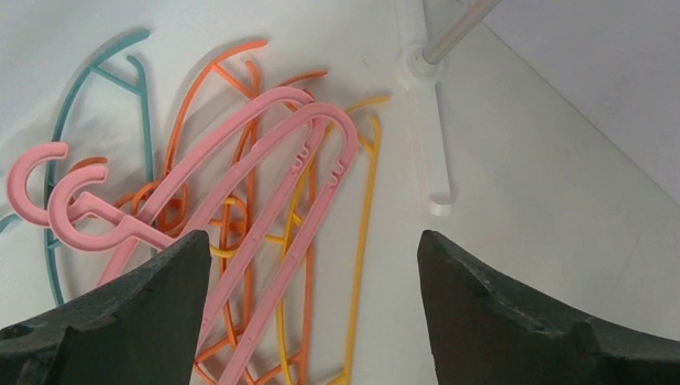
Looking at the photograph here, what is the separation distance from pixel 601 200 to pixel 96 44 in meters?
0.66

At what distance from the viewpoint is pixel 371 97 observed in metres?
0.58

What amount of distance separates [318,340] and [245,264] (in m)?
0.11

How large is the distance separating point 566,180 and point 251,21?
0.46m

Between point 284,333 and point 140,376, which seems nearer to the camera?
point 140,376

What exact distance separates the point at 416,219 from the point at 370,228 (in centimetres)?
6.0

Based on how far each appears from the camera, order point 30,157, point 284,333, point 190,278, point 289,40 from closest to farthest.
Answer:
point 190,278, point 30,157, point 284,333, point 289,40

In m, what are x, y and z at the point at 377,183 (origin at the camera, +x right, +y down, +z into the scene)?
(0.043, -0.011, 0.558)

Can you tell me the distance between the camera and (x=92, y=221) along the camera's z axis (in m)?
0.45

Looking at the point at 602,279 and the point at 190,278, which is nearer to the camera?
the point at 190,278

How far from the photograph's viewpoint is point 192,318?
12.6cm

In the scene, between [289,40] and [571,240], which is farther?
[571,240]

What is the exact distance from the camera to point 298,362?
48.4 cm

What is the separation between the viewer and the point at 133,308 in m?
0.09

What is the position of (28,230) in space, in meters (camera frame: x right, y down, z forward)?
(-0.296, 0.036, 0.435)

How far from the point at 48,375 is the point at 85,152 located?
0.47 meters

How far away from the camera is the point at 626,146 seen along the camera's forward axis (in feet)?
2.21

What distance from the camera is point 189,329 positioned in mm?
125

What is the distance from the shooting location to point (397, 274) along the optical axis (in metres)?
0.54

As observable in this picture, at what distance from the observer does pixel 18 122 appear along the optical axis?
453 millimetres

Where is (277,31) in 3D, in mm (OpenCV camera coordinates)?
(-75, -194, 564)

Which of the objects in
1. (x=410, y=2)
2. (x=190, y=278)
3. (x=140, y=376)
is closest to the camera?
(x=140, y=376)

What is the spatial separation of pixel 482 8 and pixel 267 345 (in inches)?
15.67
